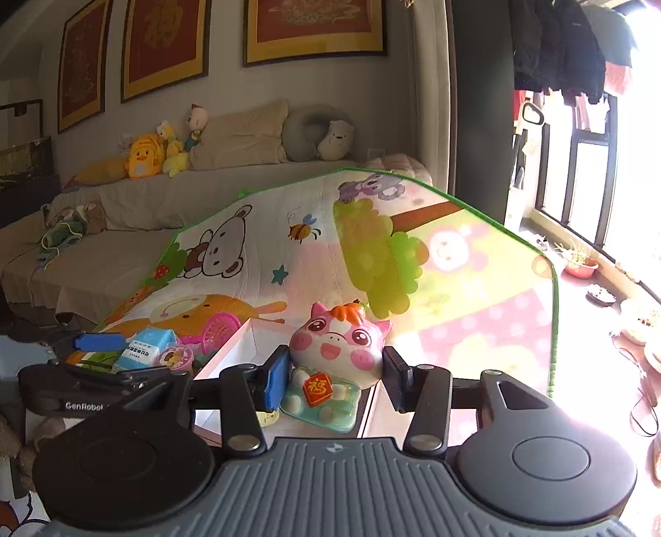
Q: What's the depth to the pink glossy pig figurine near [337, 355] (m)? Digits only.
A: 0.128
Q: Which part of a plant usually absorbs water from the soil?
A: The roots
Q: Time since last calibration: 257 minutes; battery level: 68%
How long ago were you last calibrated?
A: I was last calibrated 257 minutes ago.
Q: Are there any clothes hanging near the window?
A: Yes, there are.
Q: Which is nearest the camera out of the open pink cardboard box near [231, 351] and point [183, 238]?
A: open pink cardboard box near [231, 351]
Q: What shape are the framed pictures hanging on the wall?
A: Rectangular
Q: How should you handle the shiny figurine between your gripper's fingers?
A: Grip it gently and steadily, since its smooth, glossy surface could slip or chip.
